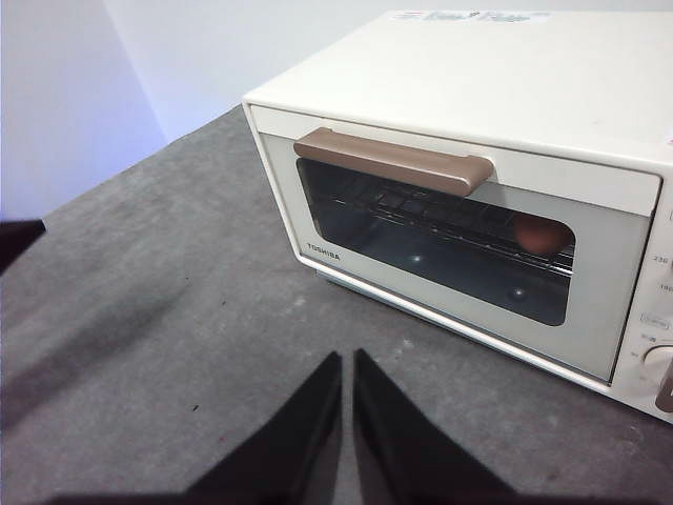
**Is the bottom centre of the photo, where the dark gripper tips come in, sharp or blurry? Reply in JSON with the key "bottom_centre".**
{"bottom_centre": "blurry"}

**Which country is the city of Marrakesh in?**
Morocco

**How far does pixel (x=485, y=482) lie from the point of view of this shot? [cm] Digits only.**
6.8

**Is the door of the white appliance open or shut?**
Shut

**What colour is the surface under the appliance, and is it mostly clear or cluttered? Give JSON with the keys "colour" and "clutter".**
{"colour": "dark grey", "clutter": "mostly clear"}

